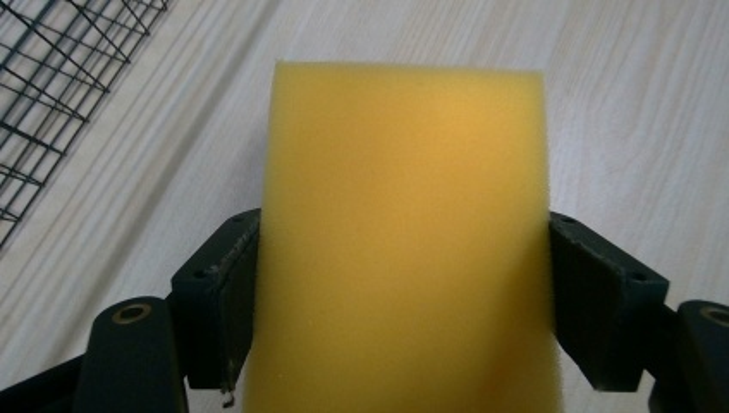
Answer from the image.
How far does the yellow sponge at (404, 250) lie from the point of view of this shot? Give it in centimetres. Answer in JSON.

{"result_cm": 8.1}

What depth does the camera see the spot at (245, 112) at? Give it in centimetres. Answer in JSON.

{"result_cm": 13.9}

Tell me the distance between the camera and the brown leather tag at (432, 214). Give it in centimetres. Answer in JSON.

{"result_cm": null}

